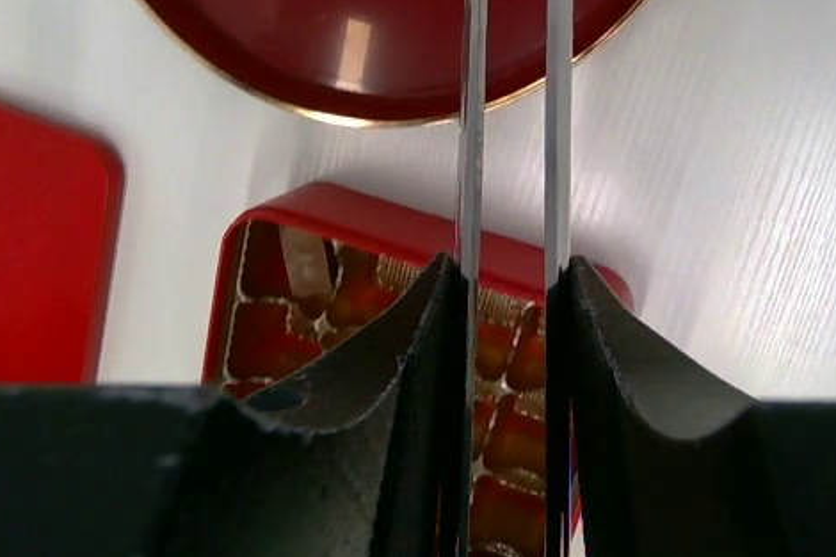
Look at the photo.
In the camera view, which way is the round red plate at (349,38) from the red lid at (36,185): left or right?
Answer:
right
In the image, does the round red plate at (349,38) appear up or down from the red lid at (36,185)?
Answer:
up
